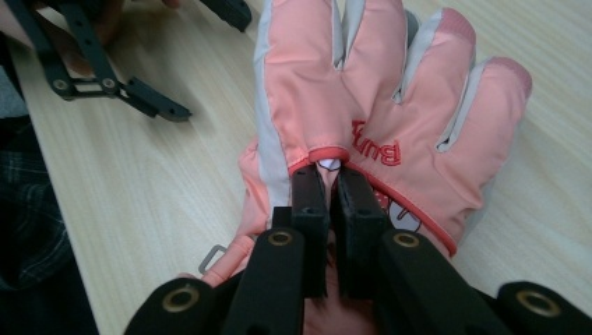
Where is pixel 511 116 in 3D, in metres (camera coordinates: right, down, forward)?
(0.083, -0.020, 0.116)

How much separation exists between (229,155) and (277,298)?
0.152 meters

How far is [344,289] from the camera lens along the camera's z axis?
8.0 cm

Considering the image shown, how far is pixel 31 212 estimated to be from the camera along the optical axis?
0.274 meters

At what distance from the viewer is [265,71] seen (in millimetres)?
116

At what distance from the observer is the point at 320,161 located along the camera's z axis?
0.099 meters

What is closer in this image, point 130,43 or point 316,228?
point 316,228

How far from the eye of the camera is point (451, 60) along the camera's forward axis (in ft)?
0.416

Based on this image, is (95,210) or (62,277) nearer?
(95,210)

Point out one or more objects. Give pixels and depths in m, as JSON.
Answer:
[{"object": "pink ski glove", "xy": [390, 105], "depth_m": 0.124}]

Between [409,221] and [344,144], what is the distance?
3.5 centimetres

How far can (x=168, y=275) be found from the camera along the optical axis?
7.05 inches

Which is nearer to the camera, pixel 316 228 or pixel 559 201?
pixel 316 228

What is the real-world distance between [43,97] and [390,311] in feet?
1.007

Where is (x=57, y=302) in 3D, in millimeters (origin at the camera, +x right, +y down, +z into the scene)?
(-200, 114, 254)

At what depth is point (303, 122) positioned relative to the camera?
106 millimetres

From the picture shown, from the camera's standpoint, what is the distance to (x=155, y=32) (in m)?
0.248

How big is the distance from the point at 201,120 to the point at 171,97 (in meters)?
0.036
